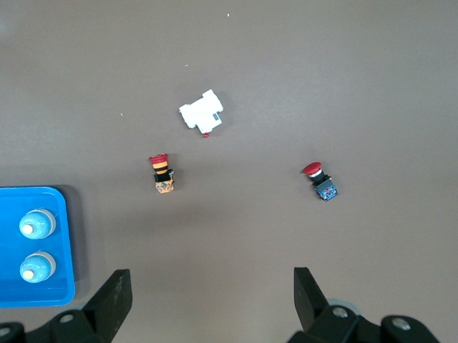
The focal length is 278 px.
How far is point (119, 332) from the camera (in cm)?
63.6
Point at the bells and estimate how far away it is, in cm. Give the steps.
Position in the image: (38, 225)
Edge pixels: (37, 209), (37, 239)
Size in pixels = 239 − 209 = 30 px
Physical size ≈ 6.0 cm
Depth = focal length × physical size / size in pixels = 278 × 6.0 / 30 = 55.6 cm
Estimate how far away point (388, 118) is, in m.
0.571
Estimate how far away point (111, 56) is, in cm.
55.4
